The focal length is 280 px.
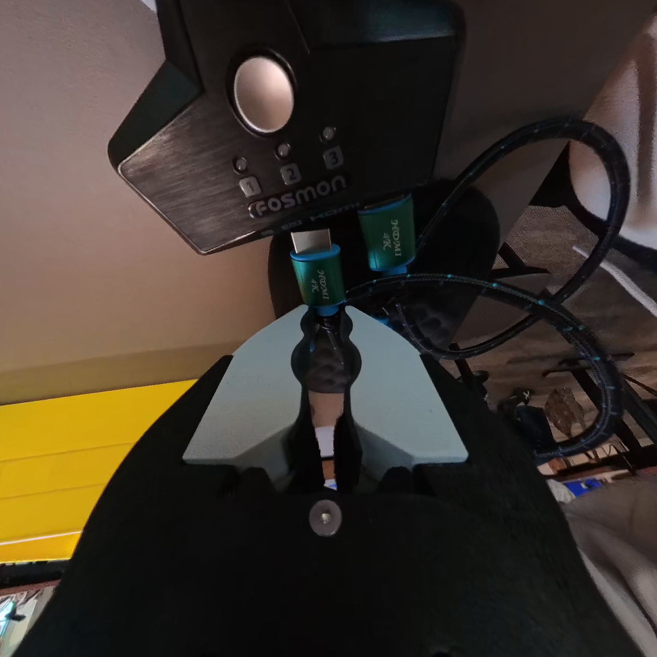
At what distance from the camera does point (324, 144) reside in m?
0.075

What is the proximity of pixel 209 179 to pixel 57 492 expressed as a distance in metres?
0.229

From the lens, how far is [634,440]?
1.581m

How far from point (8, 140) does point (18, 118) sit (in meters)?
0.011

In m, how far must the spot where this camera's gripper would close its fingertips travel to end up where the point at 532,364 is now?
2.359

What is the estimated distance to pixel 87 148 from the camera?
0.102m

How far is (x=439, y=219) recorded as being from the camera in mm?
123

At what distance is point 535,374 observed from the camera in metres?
2.122

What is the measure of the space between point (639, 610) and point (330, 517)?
0.947 feet

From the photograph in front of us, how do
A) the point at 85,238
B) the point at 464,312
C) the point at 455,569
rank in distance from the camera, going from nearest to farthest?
the point at 455,569 < the point at 85,238 < the point at 464,312

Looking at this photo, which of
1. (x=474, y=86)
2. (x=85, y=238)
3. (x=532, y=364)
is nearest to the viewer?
(x=474, y=86)

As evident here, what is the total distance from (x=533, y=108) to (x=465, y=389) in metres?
0.115

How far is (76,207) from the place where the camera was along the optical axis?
11.7cm

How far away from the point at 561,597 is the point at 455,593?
1.6 cm

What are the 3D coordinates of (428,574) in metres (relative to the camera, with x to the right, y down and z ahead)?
(0.016, 0.038, 0.043)

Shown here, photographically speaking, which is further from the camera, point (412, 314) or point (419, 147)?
point (412, 314)

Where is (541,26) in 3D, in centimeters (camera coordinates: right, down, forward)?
(7.0, -9.8, 9.0)

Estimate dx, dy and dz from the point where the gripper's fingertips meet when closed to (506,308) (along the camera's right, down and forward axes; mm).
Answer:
(183, -10, 139)

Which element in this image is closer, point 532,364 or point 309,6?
point 309,6

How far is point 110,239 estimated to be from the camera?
0.427ft

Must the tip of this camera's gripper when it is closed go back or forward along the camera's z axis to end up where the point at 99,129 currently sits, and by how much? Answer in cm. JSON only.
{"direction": "back", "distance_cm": 4.6}

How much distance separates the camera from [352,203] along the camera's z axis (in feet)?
0.290

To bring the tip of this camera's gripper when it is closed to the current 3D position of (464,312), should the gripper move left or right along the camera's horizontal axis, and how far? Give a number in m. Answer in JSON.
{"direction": "right", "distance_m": 0.086}

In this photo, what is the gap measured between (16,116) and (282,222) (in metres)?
0.096

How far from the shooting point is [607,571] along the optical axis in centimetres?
20.4

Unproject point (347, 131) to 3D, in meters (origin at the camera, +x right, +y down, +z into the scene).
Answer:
(0.005, -0.053, 0.074)

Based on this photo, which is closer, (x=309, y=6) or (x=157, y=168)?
(x=309, y=6)
